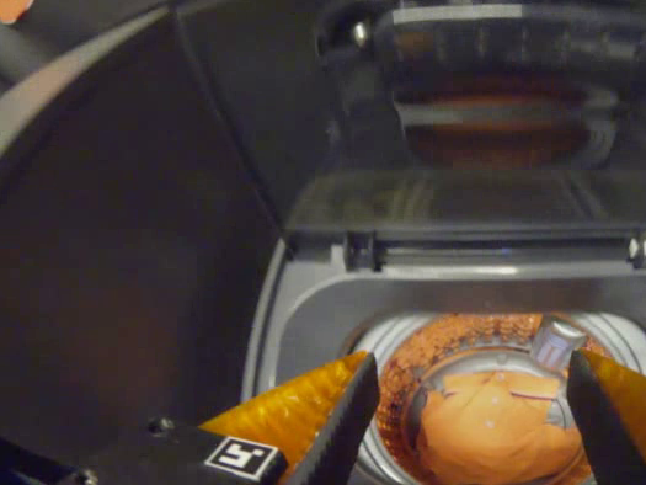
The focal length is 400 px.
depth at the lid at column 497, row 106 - 18 cm
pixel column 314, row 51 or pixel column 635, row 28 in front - pixel column 635, row 28
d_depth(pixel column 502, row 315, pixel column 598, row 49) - 16 cm
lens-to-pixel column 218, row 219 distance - 33 cm
